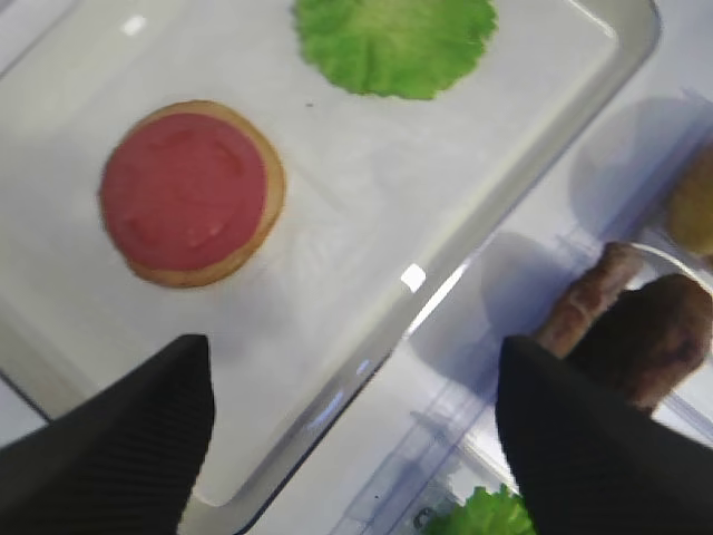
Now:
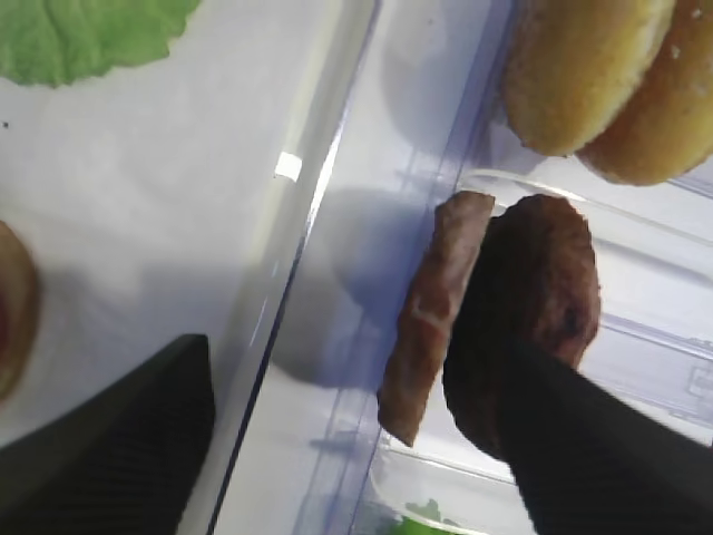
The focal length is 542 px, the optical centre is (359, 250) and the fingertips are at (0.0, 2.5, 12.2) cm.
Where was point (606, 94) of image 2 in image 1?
out of view
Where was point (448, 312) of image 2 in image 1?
[596, 307]
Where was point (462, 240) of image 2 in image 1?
[623, 265]
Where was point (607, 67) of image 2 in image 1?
out of view
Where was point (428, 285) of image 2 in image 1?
[588, 285]
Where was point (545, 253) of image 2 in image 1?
[675, 306]
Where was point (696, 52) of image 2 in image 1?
out of view
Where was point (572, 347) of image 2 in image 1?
[677, 368]
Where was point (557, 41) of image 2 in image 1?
out of view
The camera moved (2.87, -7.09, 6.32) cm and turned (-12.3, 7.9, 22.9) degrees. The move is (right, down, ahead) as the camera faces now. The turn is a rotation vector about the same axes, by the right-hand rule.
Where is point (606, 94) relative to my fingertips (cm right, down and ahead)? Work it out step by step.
Same point in image 1: out of view, so can't triangulate
Estimated depth ≈ 16.1 cm
Right of the camera = (x - centre x) * depth / focal length = (606 - 359) * 16.1 / 542 = 7.3 cm
Down from the camera = (y - centre y) * depth / focal length = (94 - 250) * 16.1 / 542 = -4.6 cm
Offset = (right, down, depth) - fingertips = (7.3, -4.6, 16.1) - (0.0, 2.5, 12.2) = (7.3, -7.1, 3.9) cm
Would closing now pinch that exact spot? no
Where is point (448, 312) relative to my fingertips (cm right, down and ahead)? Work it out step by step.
Same point in image 1: (596, 307)
Lens distortion: small
With the camera's turn undone = (596, 307) rotated by (12.3, -7.9, -22.9) degrees = (497, 114)
Disparity in y = 114 - 312 = -198 px
Pixels from centre = 114 - 250 = -136 px
Depth = (focal length * move down - pixels from centre * move ahead) / disparity = (542 * (-7.09) - (-136) * 6.32) / (-198) = (-3842.78 - (-859.52)) / (-198) = -2983.26 / (-198) = 15.1 cm
Right of the camera = (x - centre x) * depth / focal length = (448 - 359) * 15.1 / 542 = 2.5 cm
Down from the camera = (y - centre y) * depth / focal length = (312 - 250) * 15.1 / 542 = 1.7 cm
Offset = (right, down, depth) - fingertips = (2.5, 1.7, 15.1) - (0.0, 2.5, 12.2) = (2.5, -0.8, 2.9) cm
Would closing now pinch that exact spot? no
